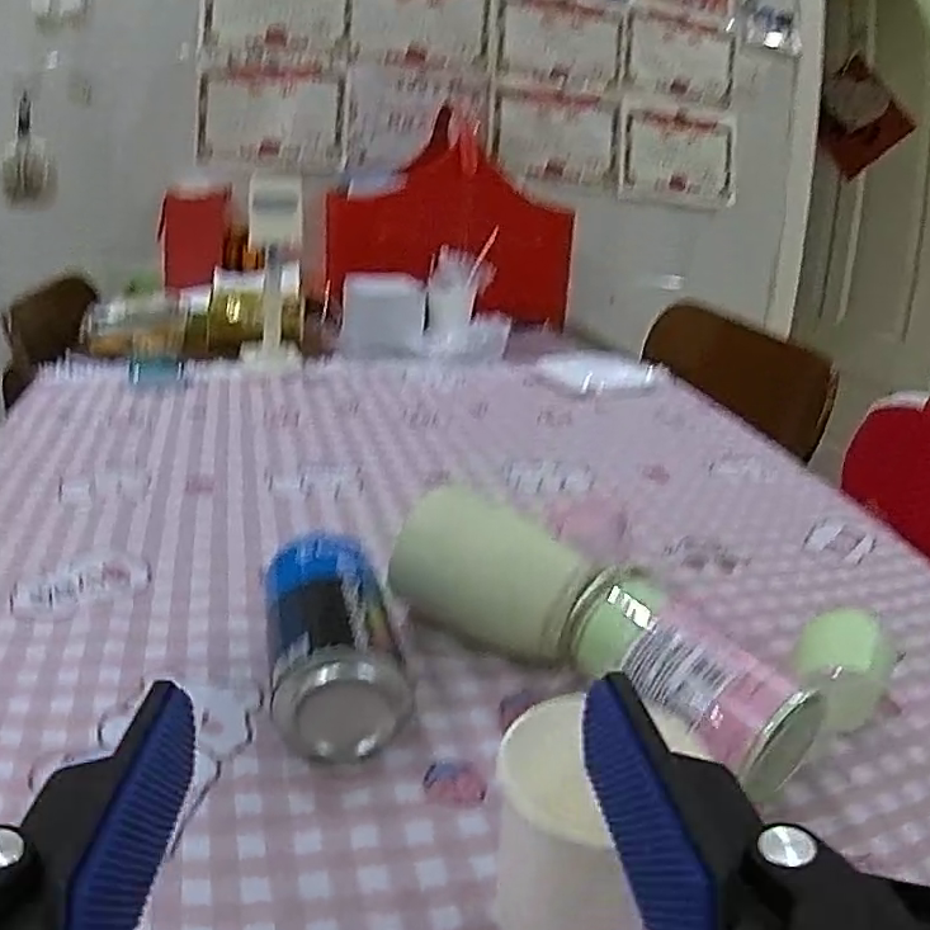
Input: Tell me how wide the blue-black can @ column 339, row 673 is.
Output: 2.4 inches.
Input: Camera-to-blue-black can @ column 339, row 673 range?
Output: 13.1 inches.
Input: need distance the white paper cup @ column 565, row 896 to the blue-black can @ column 339, row 673
Output: 5.5 inches.
